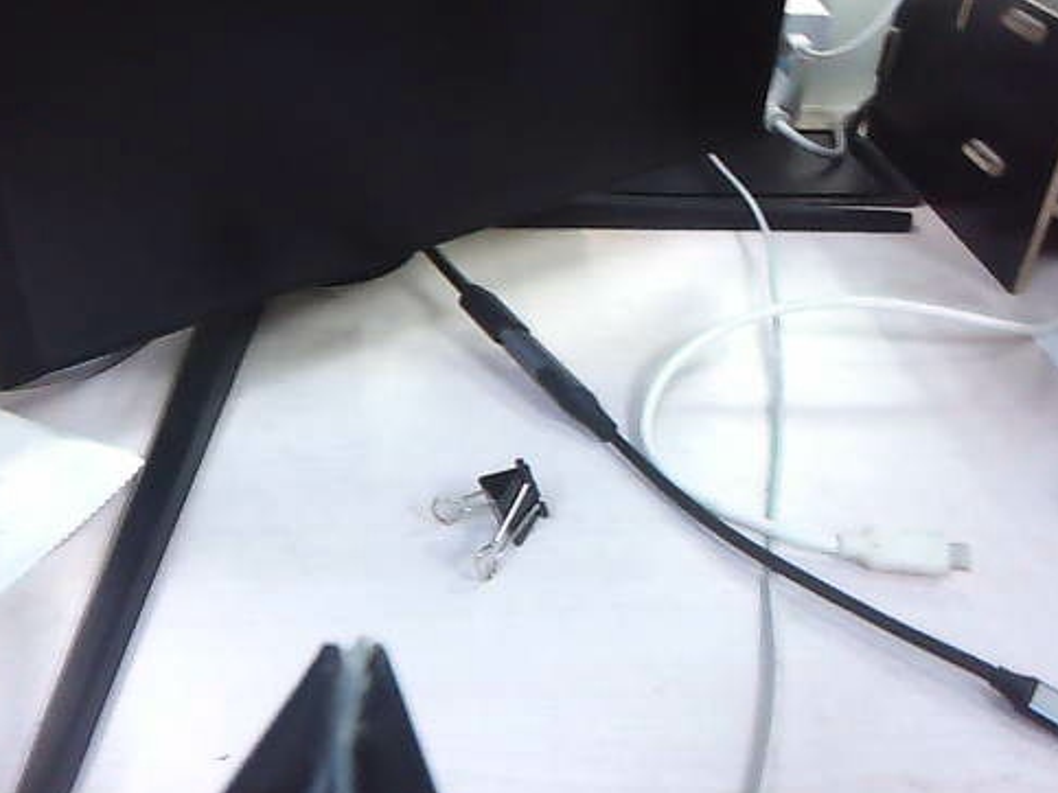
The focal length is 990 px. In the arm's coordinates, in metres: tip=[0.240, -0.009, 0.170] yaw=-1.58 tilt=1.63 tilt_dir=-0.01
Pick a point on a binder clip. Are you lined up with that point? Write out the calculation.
Binder clip: pixel (507, 491)
Where the gripper would land if lowered vertically: below the image
Gap right in the image ≈ 0.027 m
Gap up in the image ≈ 0.181 m
Image right, in the arm's axes = (cos(yaw), sin(yaw)) = (cos(-1.58), sin(-1.58)) = (-0.009, -1.000)
Image up, in the arm's axes = (-sin(yaw), cos(yaw)) = (1.000, -0.009)
Move = gap right × image right + gap up × image up = 0.027 × (-0.009, -1.000) + 0.181 × (1.000, -0.009) = (0.181, -0.029) m
Goal = tip + move = (0.240, -0.009) + (0.181, -0.029) = (0.421, -0.038) m
Distance to move = √(0.181² + (-0.029)²) = 0.183 m
Lined up (within 0.02 m)? 0.183 ≥ 0.02, so no
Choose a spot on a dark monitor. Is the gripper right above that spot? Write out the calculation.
Dark monitor: pixel (257, 27)
Where the gripper would land if lowered vertically: below the image
Gap right in the image ≈ -0.053 m
Gap up in the image ≈ 0.239 m
Image right, in the arm's axes = (cos(yaw), sin(yaw)) = (cos(-1.58), sin(-1.58)) = (-0.009, -1.000)
Image up, in the arm's axes = (-sin(yaw), cos(yaw)) = (1.000, -0.009)
Move = gap right × image right + gap up × image up = -0.053 × (-0.009, -1.000) + 0.239 × (1.000, -0.009) = (0.239, 0.051) m
Goal = tip + move = (0.240, -0.009) + (0.239, 0.051) = (0.479, 0.042) m
Distance to move = √(0.239² + 0.051²) = 0.244 m
Lined up (within 0.02 m)? 0.244 ≥ 0.02, so no
